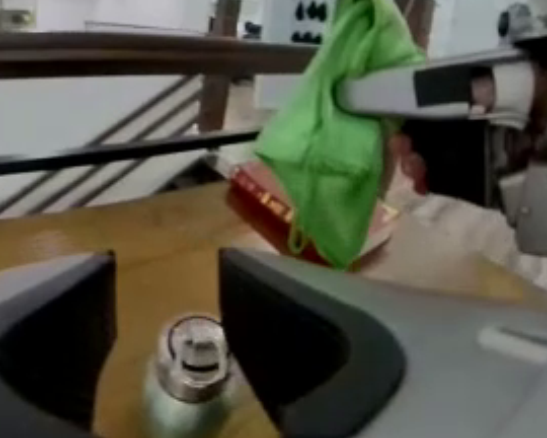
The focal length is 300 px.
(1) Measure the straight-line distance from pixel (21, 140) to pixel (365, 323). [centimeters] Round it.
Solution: 215 cm.
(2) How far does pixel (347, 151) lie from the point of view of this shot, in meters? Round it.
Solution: 0.19 m.
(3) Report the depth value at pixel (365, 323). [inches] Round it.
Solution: 3 in.
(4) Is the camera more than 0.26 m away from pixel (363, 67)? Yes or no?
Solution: No.
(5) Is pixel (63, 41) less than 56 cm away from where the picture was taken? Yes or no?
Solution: Yes.
